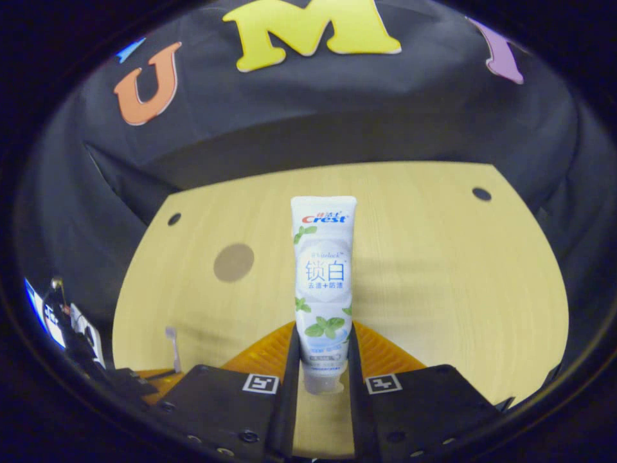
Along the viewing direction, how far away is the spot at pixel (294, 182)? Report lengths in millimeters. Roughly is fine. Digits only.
549
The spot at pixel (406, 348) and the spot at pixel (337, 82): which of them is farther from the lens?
spot at pixel (337, 82)
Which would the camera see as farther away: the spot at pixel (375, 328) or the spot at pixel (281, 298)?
spot at pixel (281, 298)
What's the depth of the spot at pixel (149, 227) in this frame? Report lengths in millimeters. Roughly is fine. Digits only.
577
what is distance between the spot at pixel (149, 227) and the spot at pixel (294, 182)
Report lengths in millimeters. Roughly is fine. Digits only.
550
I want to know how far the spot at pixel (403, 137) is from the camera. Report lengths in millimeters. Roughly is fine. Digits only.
425
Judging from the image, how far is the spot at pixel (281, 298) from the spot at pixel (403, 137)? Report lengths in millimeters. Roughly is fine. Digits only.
495
